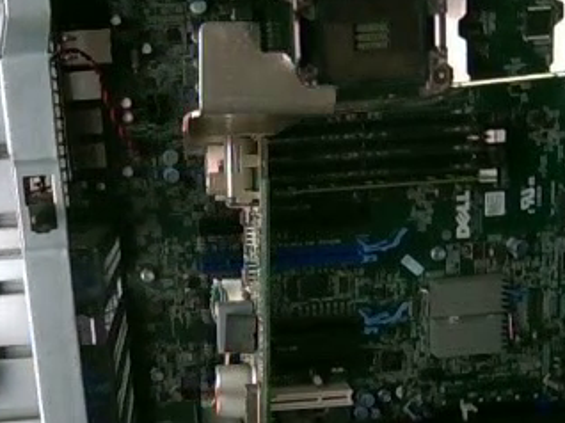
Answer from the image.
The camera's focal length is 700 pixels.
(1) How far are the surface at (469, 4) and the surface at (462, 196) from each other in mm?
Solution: about 103mm
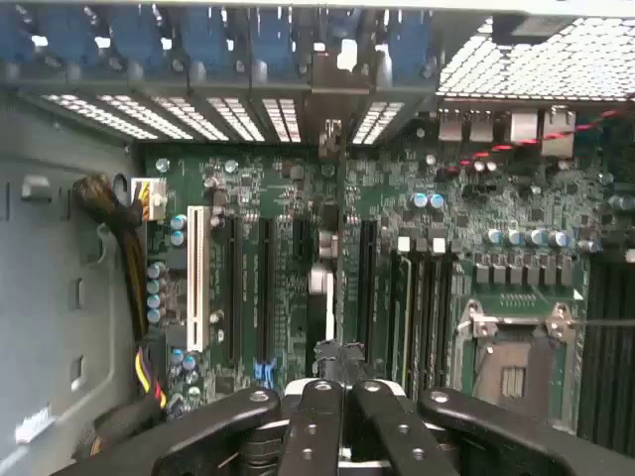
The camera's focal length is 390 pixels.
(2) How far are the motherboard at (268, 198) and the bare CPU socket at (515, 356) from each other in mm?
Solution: about 183mm
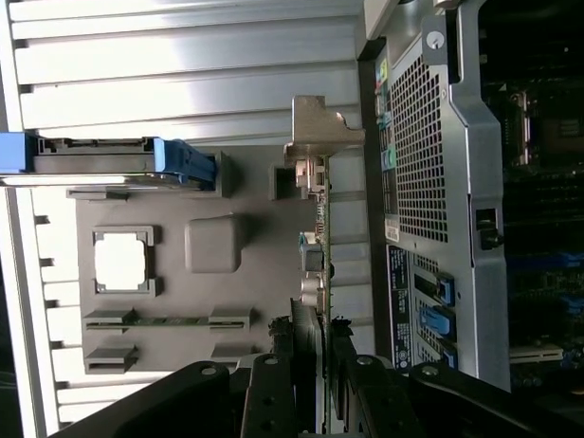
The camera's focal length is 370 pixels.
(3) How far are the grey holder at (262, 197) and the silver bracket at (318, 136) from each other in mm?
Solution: about 214mm
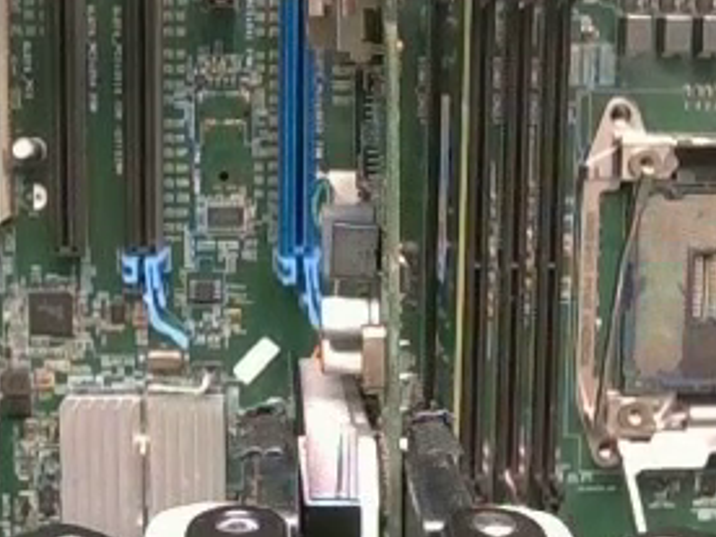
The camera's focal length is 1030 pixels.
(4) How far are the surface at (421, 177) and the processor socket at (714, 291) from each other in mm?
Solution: about 88mm
